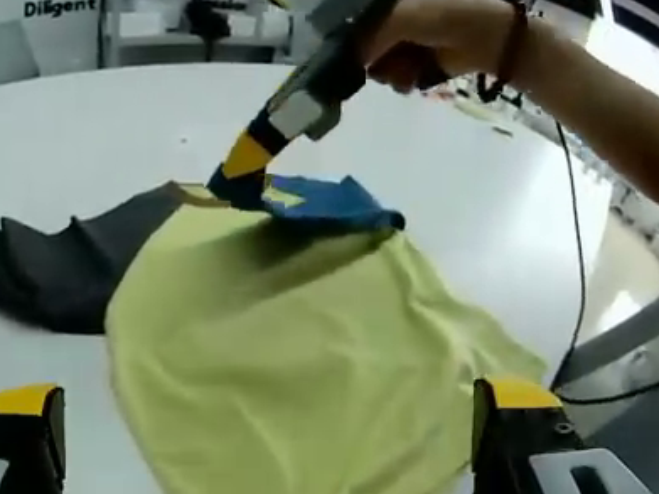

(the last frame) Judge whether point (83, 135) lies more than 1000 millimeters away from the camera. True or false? false
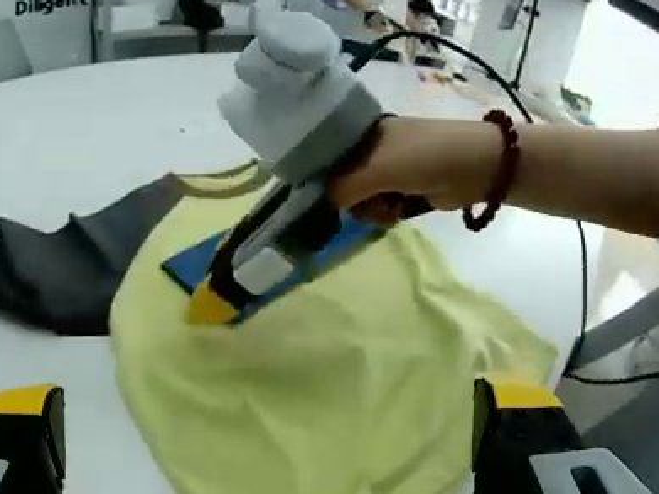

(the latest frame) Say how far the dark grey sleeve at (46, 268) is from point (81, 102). 502 millimeters
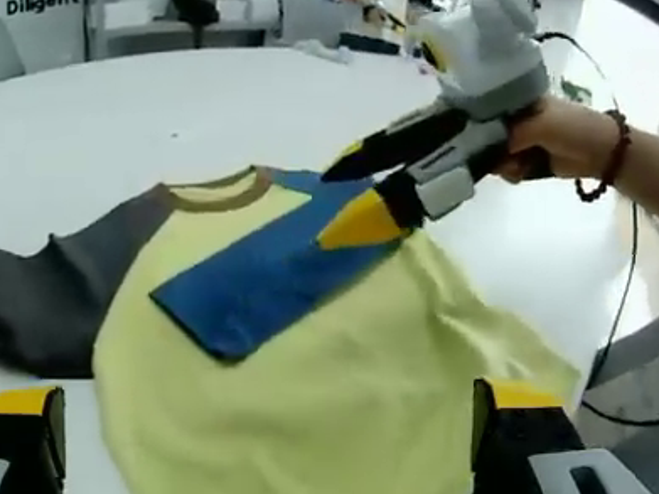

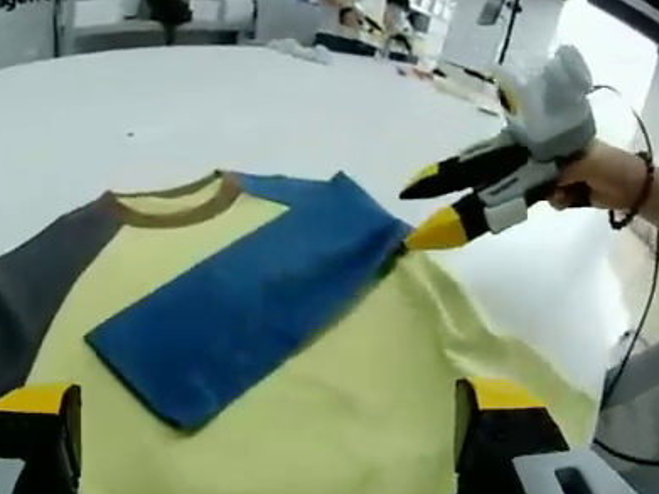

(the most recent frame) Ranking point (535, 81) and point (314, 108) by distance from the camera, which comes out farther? point (314, 108)
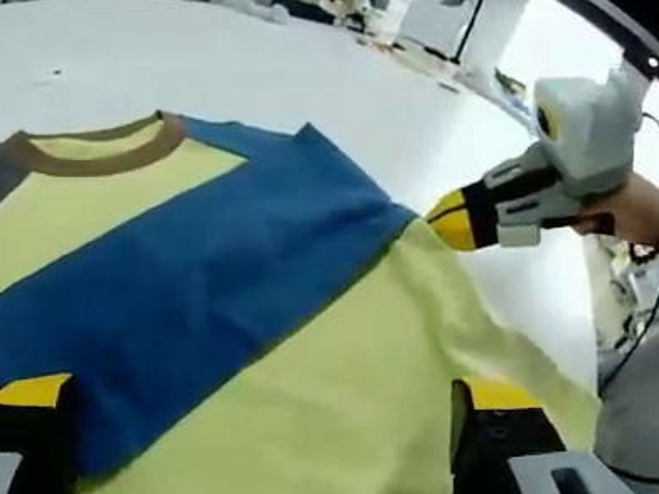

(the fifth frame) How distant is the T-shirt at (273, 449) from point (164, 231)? 120 millimeters
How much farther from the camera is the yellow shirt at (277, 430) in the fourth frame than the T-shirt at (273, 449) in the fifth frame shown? 53 millimeters
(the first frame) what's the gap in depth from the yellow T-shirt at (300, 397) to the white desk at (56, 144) 175 millimeters
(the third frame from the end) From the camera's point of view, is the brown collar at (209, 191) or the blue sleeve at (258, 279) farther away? the brown collar
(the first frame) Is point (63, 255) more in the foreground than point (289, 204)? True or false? true
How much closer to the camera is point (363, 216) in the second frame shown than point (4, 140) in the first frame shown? 180 millimeters
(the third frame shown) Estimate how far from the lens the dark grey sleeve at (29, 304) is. 188 millimeters
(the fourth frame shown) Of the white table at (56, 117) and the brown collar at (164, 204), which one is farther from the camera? the white table
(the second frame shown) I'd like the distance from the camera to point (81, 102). 531 millimeters
